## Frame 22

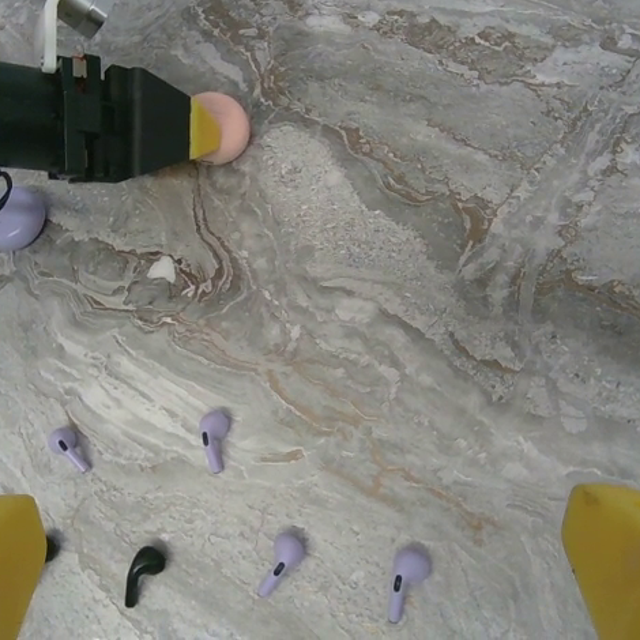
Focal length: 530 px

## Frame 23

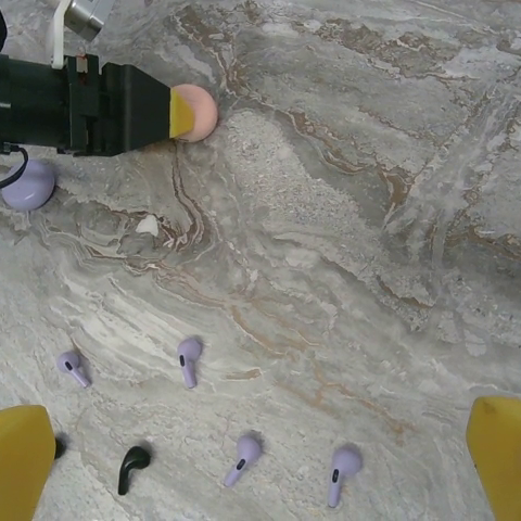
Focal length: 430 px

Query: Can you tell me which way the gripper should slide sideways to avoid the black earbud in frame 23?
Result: Right
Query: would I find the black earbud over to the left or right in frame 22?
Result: Left
